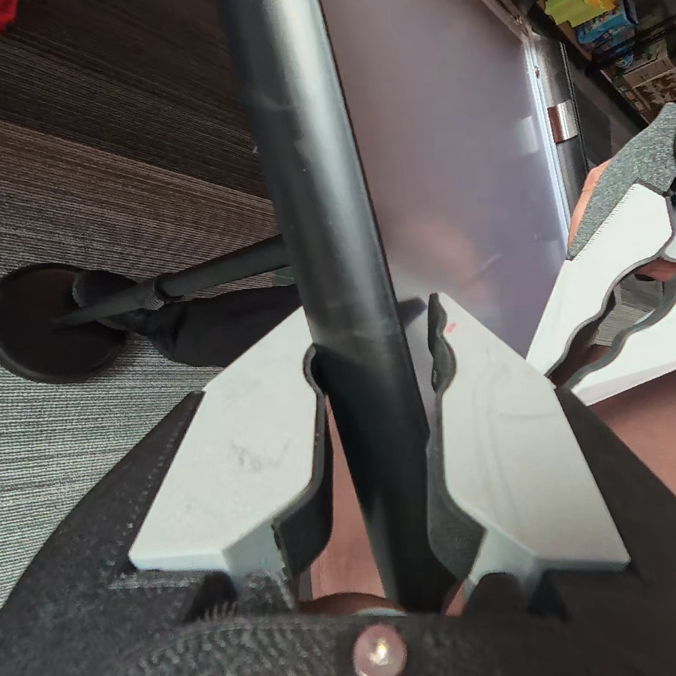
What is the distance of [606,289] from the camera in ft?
0.595

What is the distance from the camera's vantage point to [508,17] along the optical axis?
11.48 inches

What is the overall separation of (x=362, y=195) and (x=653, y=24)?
3901 mm

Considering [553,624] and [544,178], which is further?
[544,178]

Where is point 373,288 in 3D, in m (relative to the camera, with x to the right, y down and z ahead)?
(0.008, -0.011, 0.096)

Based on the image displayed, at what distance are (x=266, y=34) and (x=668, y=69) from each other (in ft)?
12.906

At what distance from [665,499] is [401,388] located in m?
0.052

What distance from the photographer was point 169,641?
0.053m

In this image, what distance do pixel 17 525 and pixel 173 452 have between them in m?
1.079

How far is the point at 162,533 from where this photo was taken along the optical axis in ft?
0.227

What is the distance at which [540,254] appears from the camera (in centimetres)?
26.0

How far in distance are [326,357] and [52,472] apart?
1065mm

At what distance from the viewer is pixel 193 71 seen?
122.0 centimetres

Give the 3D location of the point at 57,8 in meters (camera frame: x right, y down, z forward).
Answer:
(-0.593, -0.713, 1.045)

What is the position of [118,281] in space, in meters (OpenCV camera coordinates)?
(-0.456, -0.121, 1.013)

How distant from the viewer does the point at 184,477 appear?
7.8 cm

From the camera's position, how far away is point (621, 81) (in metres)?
2.947

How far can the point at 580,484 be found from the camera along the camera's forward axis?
7.0 centimetres
